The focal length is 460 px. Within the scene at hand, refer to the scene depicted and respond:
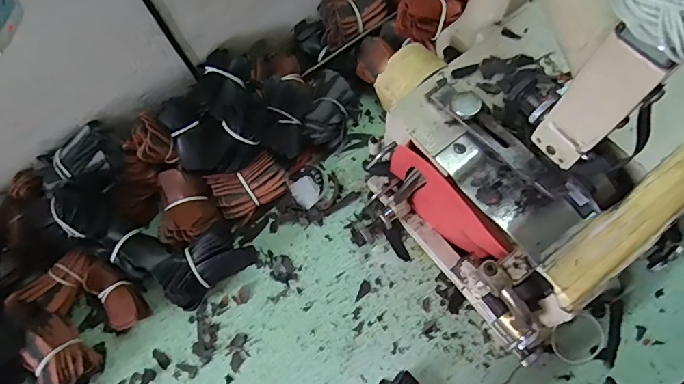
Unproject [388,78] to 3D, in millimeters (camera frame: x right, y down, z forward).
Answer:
(43, -103, 416)

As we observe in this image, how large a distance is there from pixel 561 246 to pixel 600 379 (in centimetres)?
18.7

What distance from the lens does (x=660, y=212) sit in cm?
35.4

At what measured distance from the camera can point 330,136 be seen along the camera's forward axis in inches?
20.09

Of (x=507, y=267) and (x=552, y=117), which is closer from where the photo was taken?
(x=552, y=117)

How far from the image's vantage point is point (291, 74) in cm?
54.2

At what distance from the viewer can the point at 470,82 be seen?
40.0 centimetres

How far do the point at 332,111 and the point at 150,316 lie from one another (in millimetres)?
291

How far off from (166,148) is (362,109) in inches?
9.09

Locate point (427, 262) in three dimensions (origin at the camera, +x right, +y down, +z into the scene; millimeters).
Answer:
(91, 75, 488)

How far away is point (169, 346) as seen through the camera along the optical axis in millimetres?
467

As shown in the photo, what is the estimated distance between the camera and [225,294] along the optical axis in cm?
48.5

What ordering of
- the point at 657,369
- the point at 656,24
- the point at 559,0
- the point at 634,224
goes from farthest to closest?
1. the point at 657,369
2. the point at 634,224
3. the point at 559,0
4. the point at 656,24

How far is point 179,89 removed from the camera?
52.8 centimetres

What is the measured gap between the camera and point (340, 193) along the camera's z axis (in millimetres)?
521

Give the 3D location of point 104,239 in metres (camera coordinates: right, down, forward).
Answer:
(-0.241, 0.048, 0.466)

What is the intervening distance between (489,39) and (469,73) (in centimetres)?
4.6

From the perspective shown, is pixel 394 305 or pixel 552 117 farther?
pixel 394 305

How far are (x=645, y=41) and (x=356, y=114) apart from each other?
1.211ft

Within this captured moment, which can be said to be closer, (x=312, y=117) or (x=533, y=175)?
(x=533, y=175)

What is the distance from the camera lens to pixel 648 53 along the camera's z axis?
218mm

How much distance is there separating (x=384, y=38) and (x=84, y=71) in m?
0.339

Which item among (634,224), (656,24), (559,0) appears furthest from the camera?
(634,224)
